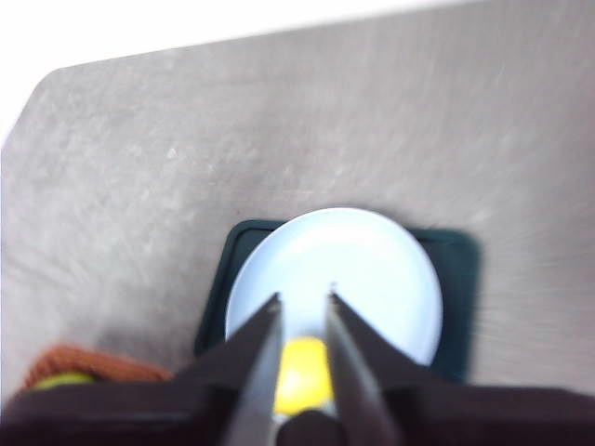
> how far away is the spot at column 338, row 392 from the camera in this shot
In m, please. Use a full sentence.
From the lens, the spot at column 338, row 392 is about 0.107m away.
> If I drew a straight line from the spot at column 548, row 368 to the spot at column 364, row 401, how long would it be in m? Use a full sentence.
In the real scene, the spot at column 548, row 368 and the spot at column 364, row 401 are separated by 0.285m, point to point.
> Between the spot at column 364, row 401 and the spot at column 548, row 368, which is at greater depth? Use a full sentence.
Looking at the spot at column 364, row 401 and the spot at column 548, row 368, the one further back is the spot at column 548, row 368.
> Could you figure out which of the spot at column 257, row 53 and the spot at column 281, row 244 is farther away? Use a full sentence.
Out of the spot at column 257, row 53 and the spot at column 281, row 244, the one further from the camera is the spot at column 257, row 53.
> Distance of the spot at column 46, row 244 from the lens in m? Use a full sentence.
Relative to the camera, the spot at column 46, row 244 sits at a depth of 0.603m.
> Could you estimate how far the spot at column 117, row 294 is from the camera in m? Use a full sentence.
In this image, the depth of the spot at column 117, row 294 is roughly 0.508m.
> Find the real distance, not the image one, between the spot at column 338, row 392 and the spot at column 117, row 294. In m, please. Use a full sentence.
Going straight from the spot at column 338, row 392 to the spot at column 117, row 294 covers 0.467m.
> What is the Euclidean distance between the spot at column 281, row 244 and the spot at column 46, row 244 in m? Reply in plain English.
Straight-line distance, the spot at column 281, row 244 to the spot at column 46, row 244: 0.398m.
